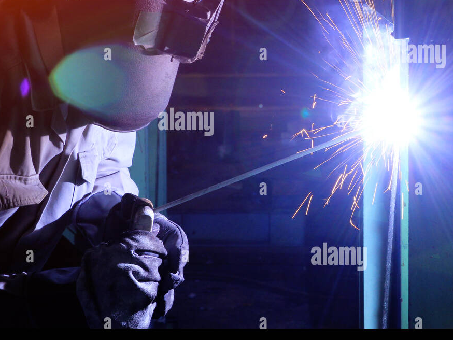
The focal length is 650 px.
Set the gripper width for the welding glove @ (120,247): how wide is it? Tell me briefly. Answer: The welding glove @ (120,247): about 15.1 centimeters.
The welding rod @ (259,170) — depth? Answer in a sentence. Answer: I'd estimate 95.1 centimeters.
